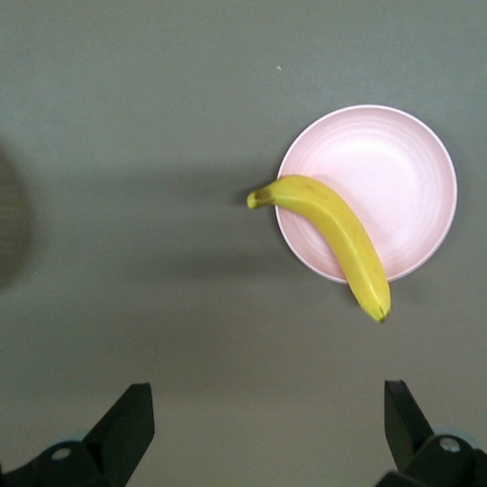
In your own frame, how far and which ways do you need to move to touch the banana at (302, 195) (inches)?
0.9 to the right, then 3.2 up, then 10.2 forward

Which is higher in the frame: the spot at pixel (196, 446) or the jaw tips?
the jaw tips

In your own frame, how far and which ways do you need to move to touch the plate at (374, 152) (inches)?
4.0 to the right, then 5.1 up, then 10.9 forward

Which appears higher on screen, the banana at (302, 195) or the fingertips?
the banana at (302, 195)

